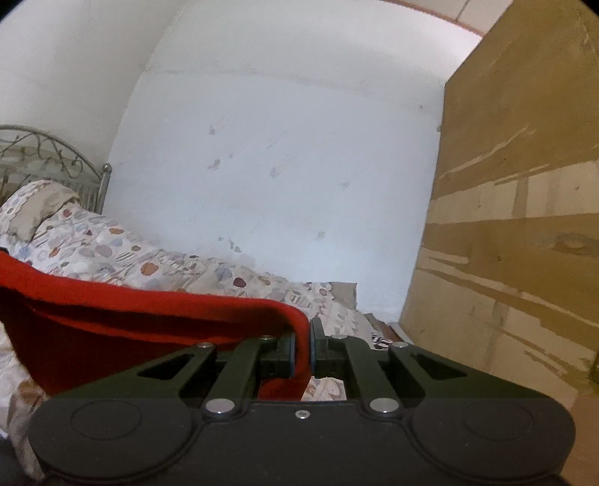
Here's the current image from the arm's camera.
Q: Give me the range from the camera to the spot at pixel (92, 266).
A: about 68.9 centimetres
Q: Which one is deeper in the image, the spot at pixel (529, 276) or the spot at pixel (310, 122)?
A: the spot at pixel (310, 122)
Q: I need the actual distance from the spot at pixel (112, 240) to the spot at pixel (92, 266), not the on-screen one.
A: about 22.0 centimetres
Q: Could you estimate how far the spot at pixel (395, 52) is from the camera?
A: about 156.6 centimetres
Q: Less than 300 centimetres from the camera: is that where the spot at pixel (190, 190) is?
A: yes
